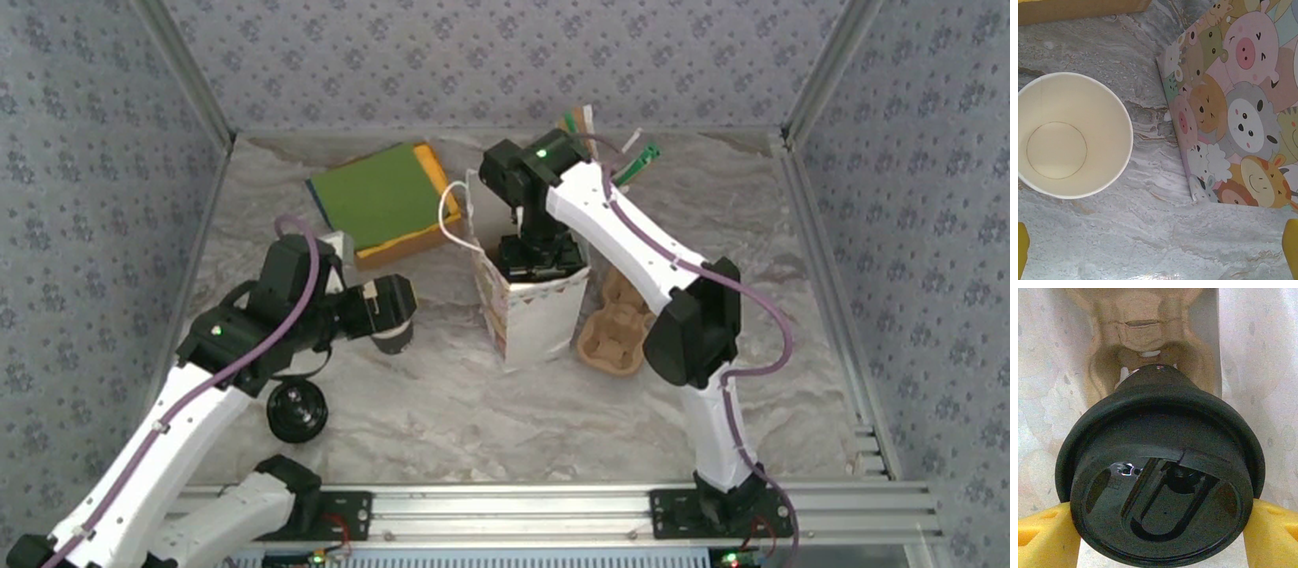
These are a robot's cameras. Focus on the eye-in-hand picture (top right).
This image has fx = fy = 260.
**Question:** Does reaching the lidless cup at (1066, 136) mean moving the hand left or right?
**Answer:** left

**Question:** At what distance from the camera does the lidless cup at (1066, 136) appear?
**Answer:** approx. 27.5 cm

